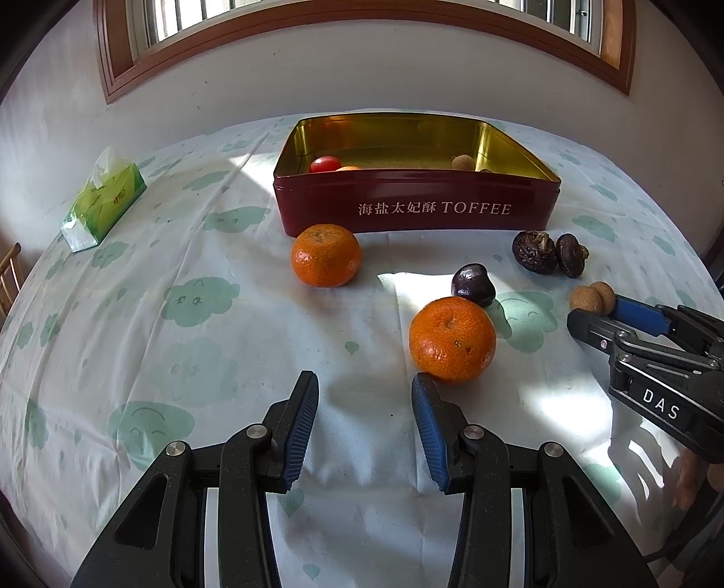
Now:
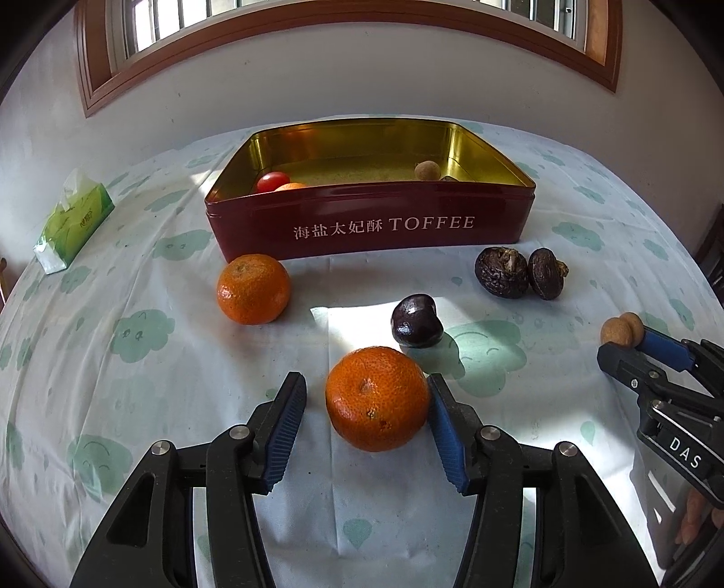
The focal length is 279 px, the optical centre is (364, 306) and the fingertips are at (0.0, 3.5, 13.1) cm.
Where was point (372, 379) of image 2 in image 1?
[456, 316]
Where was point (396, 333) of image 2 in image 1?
[457, 294]
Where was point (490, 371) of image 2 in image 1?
[531, 330]
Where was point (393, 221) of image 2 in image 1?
[445, 204]
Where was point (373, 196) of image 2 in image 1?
[423, 181]
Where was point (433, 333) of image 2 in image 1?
[487, 296]
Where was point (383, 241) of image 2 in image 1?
[435, 221]
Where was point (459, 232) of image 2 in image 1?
[497, 218]
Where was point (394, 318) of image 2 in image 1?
[455, 283]
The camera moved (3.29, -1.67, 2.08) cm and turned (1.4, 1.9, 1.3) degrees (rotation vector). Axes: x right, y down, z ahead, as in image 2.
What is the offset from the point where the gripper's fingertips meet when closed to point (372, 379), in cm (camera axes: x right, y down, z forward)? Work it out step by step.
Same point in image 1: (456, 316)
Lens distortion: small
Without the rotation = (456, 316) rotated by (-1.4, -1.9, -1.3) degrees = (446, 321)
Parallax in x = 446 - 372 = 74 px
Pixels from centre = 446 - 364 = 82 px
Depth = (focal length * move right - pixels from centre * move ahead) / parallax = (279 * 3.29 - 82 * 2.08) / 74 = (917.91 - 170.56) / 74 = 747.35 / 74 = 10.1 cm
Right of the camera = (x - centre x) * depth / focal length = (372 - 364) * 10.1 / 279 = 0.3 cm
Down from the camera = (y - centre y) * depth / focal length = (379 - 306) * 10.1 / 279 = 2.6 cm
From the fingertips = (right, down, depth) - fingertips = (0.3, 2.6, 10.1) - (0.0, 3.5, 13.1) = (0.3, -0.9, -3.0) cm
Between the fingers? maybe
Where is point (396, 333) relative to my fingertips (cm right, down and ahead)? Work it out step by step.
Same point in image 1: (457, 294)
Lens distortion: too large to triangulate
Depth by eye: about 13.2 cm
Right of the camera = (x - centre x) * depth / focal length = (396 - 364) * 13.2 / 279 = 1.5 cm
Down from the camera = (y - centre y) * depth / focal length = (333 - 306) * 13.2 / 279 = 1.3 cm
From the fingertips = (right, down, depth) - fingertips = (1.5, 1.3, 13.2) - (0.0, 3.5, 13.1) = (1.5, -2.2, 0.1) cm
Between the fingers? no
